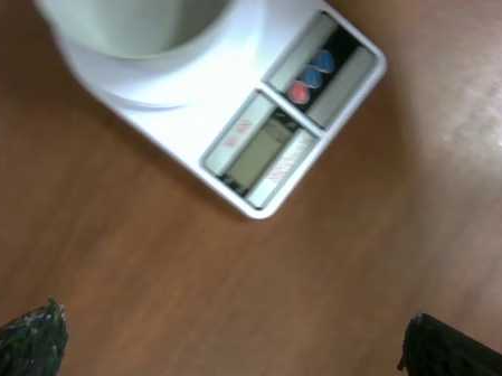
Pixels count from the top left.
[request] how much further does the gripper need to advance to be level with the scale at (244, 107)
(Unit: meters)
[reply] 0.185
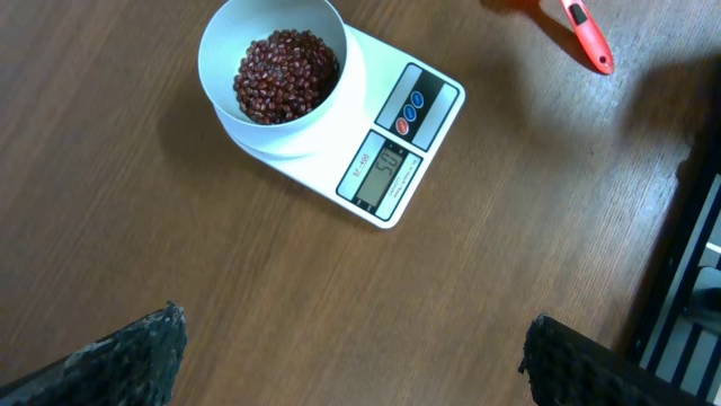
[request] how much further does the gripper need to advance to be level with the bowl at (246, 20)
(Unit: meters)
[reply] 0.277
